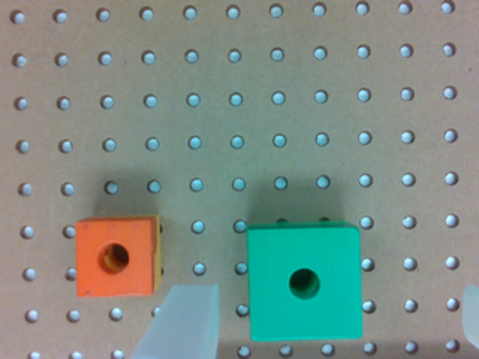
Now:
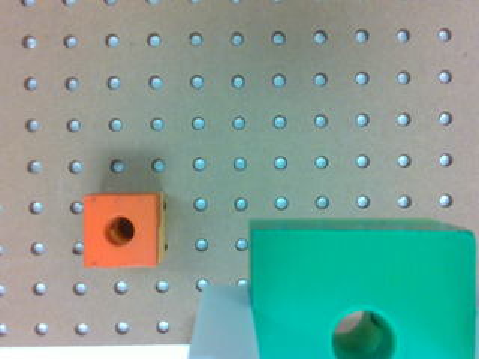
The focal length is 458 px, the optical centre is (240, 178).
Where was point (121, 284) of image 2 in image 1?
[117, 311]
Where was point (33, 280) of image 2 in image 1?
[25, 307]
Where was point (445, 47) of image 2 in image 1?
[449, 61]
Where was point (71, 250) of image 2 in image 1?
[63, 276]
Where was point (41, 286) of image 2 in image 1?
[33, 313]
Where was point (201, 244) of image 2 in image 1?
[199, 268]
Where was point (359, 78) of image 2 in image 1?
[361, 95]
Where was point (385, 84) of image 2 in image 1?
[388, 101]
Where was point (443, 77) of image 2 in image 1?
[448, 92]
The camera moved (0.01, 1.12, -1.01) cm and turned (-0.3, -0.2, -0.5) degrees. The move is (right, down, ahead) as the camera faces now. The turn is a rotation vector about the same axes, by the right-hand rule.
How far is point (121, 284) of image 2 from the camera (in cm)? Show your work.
Match in image 1: (117, 311)
Lens distortion: small
Corrected for the turn = (117, 311) rotated by (0.3, 0.2, 0.5) degrees = (118, 307)
Parallax in y = 307 - 284 = 23 px
Pixels from centre = 307 - 178 = 129 px
Depth = (focal length * move down - pixels from centre * move ahead) / parallax = (458 * 1.12 - 129 * (-1.01)) / 23 = (512.96 - (-130.29)) / 23 = 643.25 / 23 = 28.0 cm
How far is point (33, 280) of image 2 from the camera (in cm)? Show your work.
Match in image 1: (25, 307)
Lens distortion: small
Corrected for the turn = (25, 307) rotated by (0.3, 0.2, 0.5) degrees = (26, 302)
Parallax in y = 302 - 280 = 22 px
Pixels from centre = 302 - 178 = 124 px
Depth = (focal length * move down - pixels from centre * move ahead) / parallax = (458 * 1.12 - 124 * (-1.01)) / 22 = (512.96 - (-125.24)) / 22 = 638.2 / 22 = 29.0 cm
